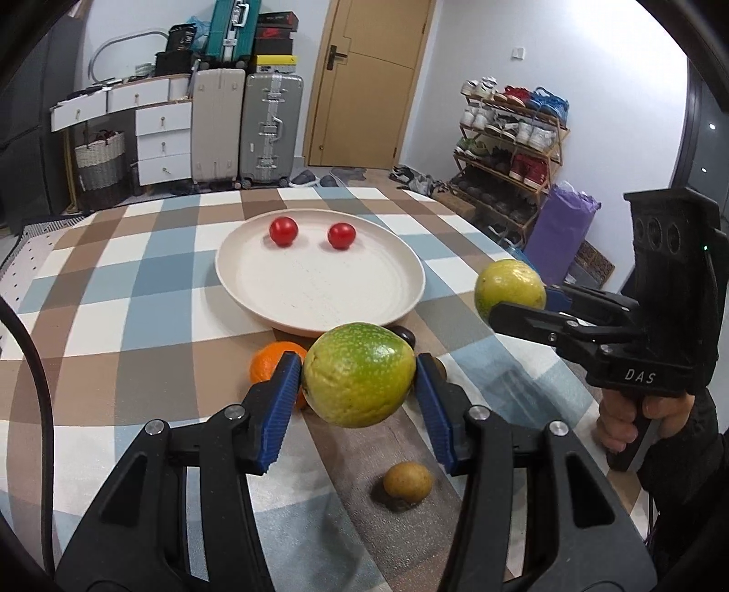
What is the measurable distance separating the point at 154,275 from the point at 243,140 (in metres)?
1.60

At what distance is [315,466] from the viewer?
0.472 ft

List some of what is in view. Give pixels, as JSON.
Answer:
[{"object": "counter", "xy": [114, 346]}]

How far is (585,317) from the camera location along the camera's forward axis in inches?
5.97

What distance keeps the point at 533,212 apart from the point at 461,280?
153.6 cm

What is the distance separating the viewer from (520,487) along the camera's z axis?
0.13 m

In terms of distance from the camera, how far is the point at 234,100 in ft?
4.27

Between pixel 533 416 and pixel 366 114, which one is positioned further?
pixel 366 114

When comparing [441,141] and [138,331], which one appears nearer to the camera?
[138,331]

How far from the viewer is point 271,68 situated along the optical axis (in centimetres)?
132.4

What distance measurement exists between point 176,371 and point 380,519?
6.72 inches

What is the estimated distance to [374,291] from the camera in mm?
271

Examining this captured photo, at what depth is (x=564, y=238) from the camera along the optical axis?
120.4 cm

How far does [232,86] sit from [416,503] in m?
1.89

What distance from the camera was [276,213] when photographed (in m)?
0.33

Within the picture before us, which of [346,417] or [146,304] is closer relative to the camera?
[346,417]

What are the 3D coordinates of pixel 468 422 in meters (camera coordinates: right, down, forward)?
(0.031, 0.039, 0.068)

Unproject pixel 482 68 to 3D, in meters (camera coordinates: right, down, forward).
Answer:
(1.043, -1.812, 1.629)
